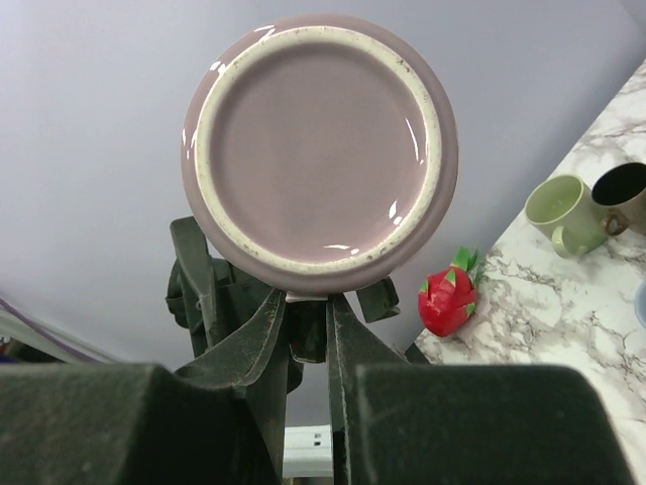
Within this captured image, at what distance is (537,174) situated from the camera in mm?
757

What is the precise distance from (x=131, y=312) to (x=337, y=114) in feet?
2.25

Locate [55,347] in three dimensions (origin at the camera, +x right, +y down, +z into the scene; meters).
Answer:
(-0.449, 0.170, 0.649)

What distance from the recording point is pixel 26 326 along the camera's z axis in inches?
24.88

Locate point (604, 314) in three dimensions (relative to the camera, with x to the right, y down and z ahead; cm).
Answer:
(35.5, 8.9, 49.9)

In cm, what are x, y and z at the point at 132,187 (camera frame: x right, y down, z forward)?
(-30.5, -9.0, 62.3)

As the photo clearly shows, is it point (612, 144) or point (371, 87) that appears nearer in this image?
point (371, 87)

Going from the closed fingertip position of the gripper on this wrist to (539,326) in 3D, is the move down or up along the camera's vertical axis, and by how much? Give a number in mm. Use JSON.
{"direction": "down", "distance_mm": 98}

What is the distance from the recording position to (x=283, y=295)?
129 millimetres

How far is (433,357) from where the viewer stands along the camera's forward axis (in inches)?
27.81

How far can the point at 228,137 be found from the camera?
10.4 centimetres

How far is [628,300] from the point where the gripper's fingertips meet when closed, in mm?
510

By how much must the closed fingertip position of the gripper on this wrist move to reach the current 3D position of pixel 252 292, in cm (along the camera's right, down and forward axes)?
(-4.2, 1.2, 11.1)

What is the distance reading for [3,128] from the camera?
22.19 inches

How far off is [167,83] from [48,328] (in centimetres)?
45.0

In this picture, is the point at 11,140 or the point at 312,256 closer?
the point at 312,256

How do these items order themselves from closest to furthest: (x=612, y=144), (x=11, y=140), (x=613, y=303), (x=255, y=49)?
(x=255, y=49)
(x=613, y=303)
(x=11, y=140)
(x=612, y=144)

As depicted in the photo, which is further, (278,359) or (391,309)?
(391,309)

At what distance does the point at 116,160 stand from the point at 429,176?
0.62m

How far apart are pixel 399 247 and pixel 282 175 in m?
0.04

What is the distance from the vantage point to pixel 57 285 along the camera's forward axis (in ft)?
2.11

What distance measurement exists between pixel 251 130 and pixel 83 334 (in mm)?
722

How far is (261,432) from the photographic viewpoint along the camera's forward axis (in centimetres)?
7.5

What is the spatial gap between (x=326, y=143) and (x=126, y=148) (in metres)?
0.60

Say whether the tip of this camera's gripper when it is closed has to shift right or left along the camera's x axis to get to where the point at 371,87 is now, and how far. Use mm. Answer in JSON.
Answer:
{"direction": "right", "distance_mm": 18}

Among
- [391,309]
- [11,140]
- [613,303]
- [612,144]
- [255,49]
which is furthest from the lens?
[612,144]

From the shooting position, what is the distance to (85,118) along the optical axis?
58.2cm
